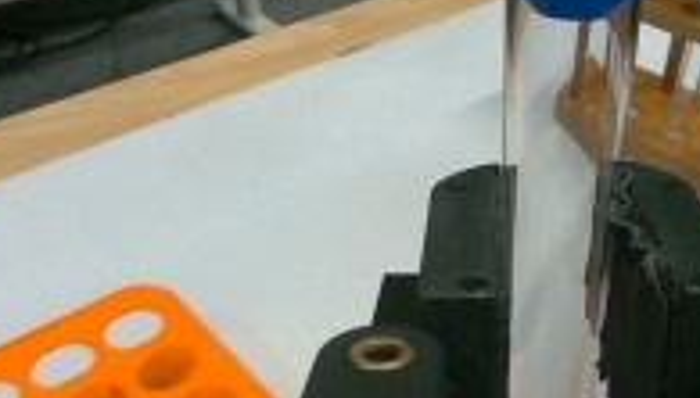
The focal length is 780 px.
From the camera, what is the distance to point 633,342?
8.1 centimetres

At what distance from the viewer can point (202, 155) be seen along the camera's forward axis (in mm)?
428

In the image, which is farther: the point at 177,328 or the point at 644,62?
the point at 644,62

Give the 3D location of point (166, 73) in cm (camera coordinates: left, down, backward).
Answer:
(11.8, -8.3, -54.6)

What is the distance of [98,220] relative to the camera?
389 mm

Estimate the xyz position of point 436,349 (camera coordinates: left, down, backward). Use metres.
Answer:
(-0.008, 0.014, -0.072)

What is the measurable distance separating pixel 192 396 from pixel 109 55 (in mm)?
1789

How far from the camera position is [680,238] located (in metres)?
0.079

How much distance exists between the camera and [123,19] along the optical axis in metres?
2.061

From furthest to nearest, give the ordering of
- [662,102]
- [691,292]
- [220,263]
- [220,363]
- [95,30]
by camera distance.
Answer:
[95,30], [662,102], [220,263], [220,363], [691,292]

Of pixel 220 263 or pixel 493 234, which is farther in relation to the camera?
pixel 220 263

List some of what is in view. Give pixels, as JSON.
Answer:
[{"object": "clear glass test tube", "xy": [547, 220]}]

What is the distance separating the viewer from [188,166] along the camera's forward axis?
0.421m

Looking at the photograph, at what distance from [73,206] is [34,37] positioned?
5.760 ft

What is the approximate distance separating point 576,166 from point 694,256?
0.64 inches

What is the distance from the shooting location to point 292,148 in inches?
16.84

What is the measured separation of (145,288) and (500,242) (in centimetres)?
21.3

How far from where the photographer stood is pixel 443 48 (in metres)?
0.514
